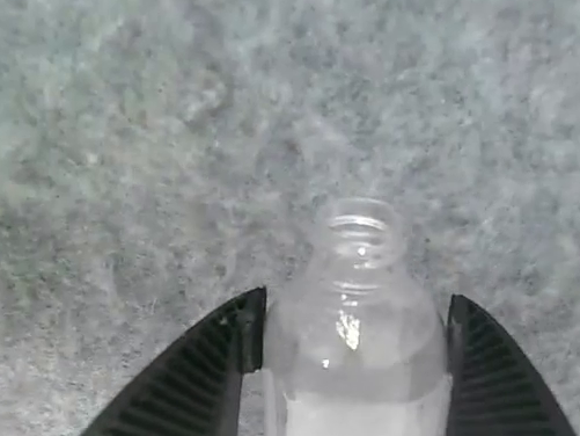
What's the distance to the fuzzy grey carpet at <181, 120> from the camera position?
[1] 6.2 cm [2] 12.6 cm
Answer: [2]
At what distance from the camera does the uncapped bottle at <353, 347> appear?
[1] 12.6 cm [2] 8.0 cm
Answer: [1]
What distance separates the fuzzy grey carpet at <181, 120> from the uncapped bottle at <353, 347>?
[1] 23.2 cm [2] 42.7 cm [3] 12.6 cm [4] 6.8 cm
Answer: [4]
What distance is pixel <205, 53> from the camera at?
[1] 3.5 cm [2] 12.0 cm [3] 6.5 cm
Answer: [2]
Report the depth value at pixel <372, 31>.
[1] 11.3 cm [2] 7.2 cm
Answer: [1]
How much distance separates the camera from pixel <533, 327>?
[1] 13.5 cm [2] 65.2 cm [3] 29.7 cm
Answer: [1]
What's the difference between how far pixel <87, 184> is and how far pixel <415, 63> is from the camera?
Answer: 2.1 cm
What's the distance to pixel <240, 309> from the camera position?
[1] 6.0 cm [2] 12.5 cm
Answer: [2]
